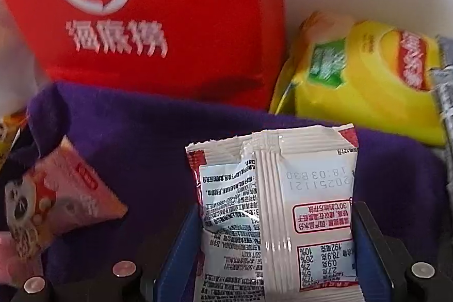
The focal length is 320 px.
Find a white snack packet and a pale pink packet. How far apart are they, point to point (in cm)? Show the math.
White snack packet: at (274, 191), depth ≈ 10.7 cm
Pale pink packet: at (62, 195), depth ≈ 17.4 cm
Gap in the image plane ≈ 14.3 cm
Depth gap = 17.4 - 10.7 = 6.7 cm
Straight-line distance = sqrt(gap in the image plane^2 + depth gap^2) = sqrt(14.3^2 + 6.7^2) = 15.8 cm
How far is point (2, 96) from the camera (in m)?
0.25
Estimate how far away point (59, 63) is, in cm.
23.7
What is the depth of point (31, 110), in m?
0.23
